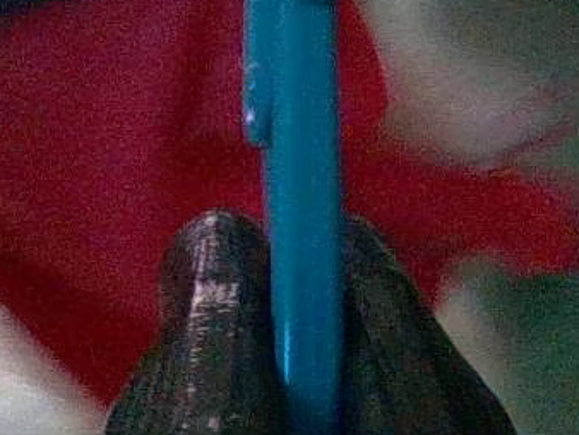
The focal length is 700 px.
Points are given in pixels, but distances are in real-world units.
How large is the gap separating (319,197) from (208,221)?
0.055ft

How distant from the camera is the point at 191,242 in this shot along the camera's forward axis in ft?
0.27

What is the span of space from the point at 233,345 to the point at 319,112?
0.03m

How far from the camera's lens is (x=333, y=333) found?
6.9 cm

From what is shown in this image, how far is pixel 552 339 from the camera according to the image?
0.44 meters

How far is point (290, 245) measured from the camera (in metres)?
0.07

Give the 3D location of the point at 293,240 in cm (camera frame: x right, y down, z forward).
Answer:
(0.0, 0.3, 7.1)

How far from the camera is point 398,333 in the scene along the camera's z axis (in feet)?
0.22

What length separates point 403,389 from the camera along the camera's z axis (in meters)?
0.06

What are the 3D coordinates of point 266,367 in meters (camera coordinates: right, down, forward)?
(-0.002, 0.014, 0.066)

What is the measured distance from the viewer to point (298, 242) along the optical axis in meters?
0.07

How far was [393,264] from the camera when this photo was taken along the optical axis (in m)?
0.08

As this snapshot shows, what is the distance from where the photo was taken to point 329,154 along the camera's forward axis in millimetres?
75

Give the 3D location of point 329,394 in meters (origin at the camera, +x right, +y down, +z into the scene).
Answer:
(0.004, 0.017, 0.067)
